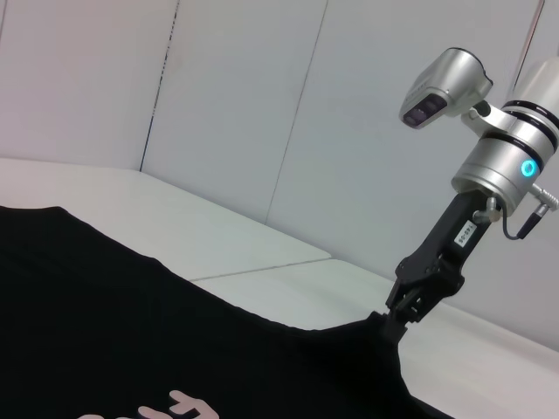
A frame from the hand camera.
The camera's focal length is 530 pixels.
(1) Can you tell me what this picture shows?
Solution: A silver and black robot arm is gripping a piece of black fabric with pale markings on a white surface, in front of plain pale panels.
(2) what depth is the white wall at (x=245, y=105) at
Report lengths in m.
Solution: I'd say 1.132 m.
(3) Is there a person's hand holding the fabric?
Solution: No, a robot gripper is.
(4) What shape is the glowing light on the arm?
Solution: It is a small ring, close to an oval.
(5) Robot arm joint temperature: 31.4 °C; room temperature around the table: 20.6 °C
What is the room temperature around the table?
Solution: 20.6 °C
